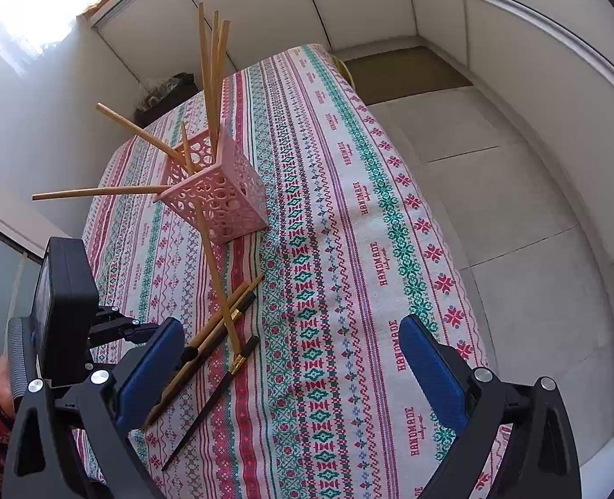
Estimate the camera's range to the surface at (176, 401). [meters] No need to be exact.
~0.22 meters.
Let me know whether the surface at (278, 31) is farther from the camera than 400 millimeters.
Yep.
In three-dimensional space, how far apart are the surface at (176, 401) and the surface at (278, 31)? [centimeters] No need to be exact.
~114 centimeters.
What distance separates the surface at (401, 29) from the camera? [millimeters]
~784 millimeters.
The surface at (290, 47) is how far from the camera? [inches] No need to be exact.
~33 inches.
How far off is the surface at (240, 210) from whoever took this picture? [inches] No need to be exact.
~10 inches.
